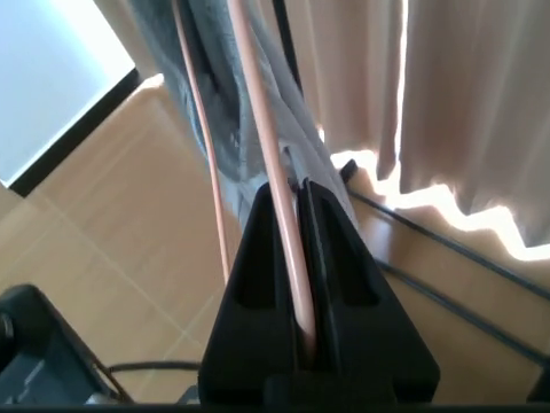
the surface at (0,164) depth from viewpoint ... 161.3 centimetres
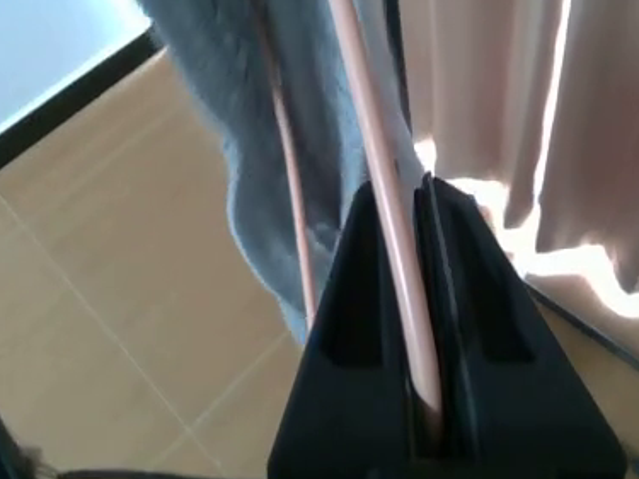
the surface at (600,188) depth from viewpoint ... 90.5 centimetres
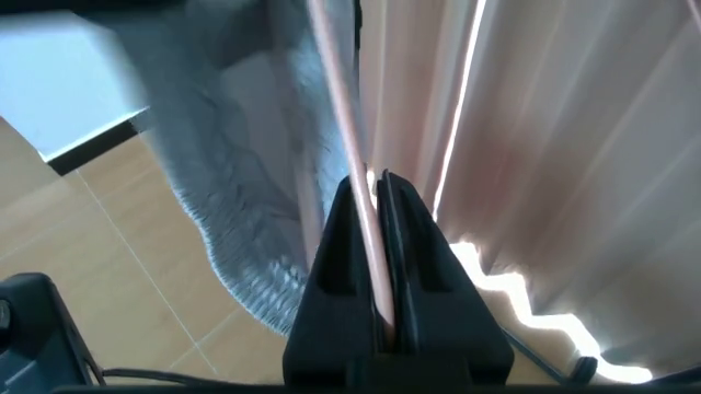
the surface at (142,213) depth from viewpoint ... 144.1 centimetres
